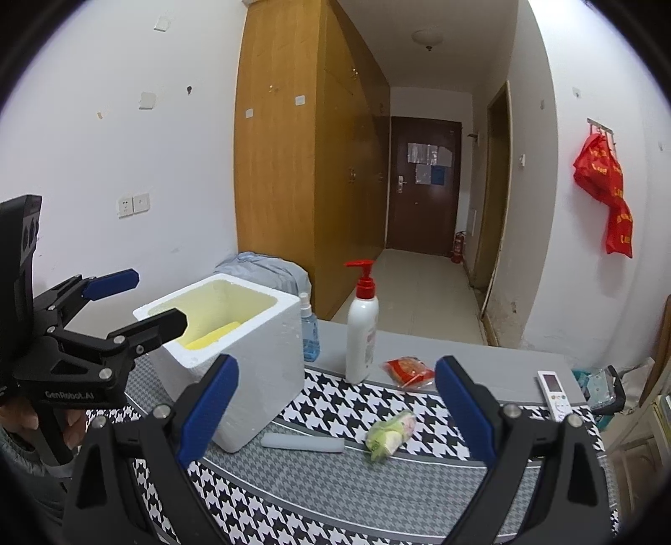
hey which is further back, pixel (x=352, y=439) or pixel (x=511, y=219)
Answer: pixel (x=511, y=219)
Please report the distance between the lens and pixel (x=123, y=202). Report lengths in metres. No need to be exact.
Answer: about 0.8 metres
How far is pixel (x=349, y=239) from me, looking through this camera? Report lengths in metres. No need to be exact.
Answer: about 2.1 metres
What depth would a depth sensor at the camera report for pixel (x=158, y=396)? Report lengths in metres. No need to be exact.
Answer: about 0.3 metres
